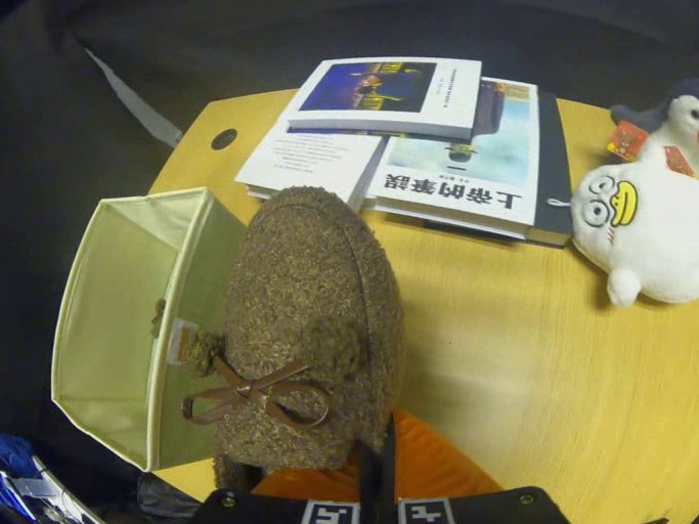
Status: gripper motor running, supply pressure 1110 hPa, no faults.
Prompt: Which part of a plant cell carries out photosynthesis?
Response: The chloroplast

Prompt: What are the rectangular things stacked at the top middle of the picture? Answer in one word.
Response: Books

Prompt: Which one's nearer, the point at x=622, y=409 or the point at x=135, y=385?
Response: the point at x=622, y=409

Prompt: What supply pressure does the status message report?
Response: The reported supply pressure is 1110 hPa.

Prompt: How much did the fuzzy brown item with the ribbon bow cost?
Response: I can't tell its price from the photo.

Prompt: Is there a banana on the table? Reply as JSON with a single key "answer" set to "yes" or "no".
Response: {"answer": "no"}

